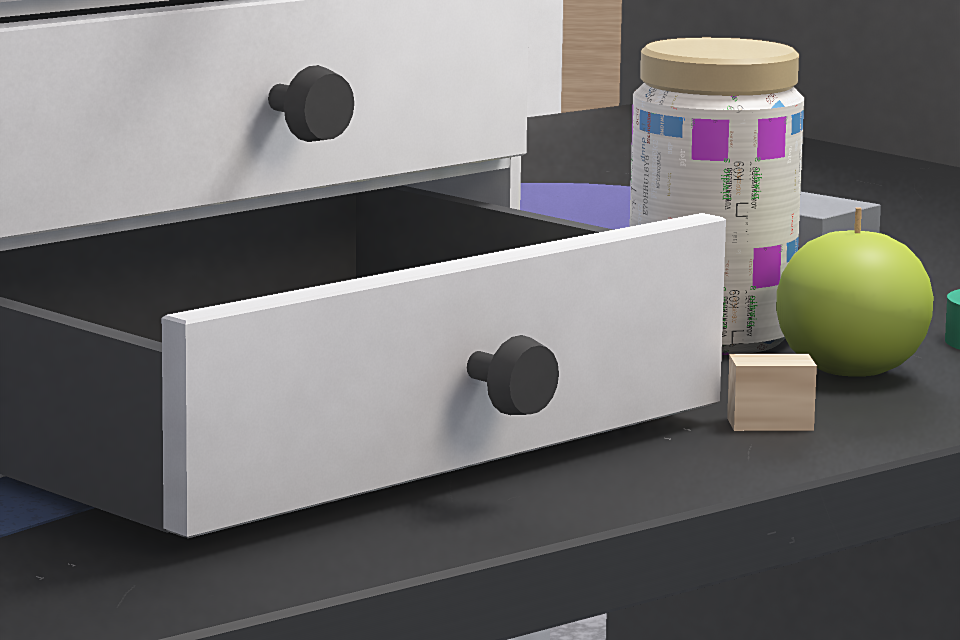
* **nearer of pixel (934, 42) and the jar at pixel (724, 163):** The jar at pixel (724, 163)
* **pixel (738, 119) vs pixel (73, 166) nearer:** Pixel (73, 166)
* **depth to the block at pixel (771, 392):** 1150 millimetres
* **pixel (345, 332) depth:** 1018 millimetres
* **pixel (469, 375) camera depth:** 1063 millimetres
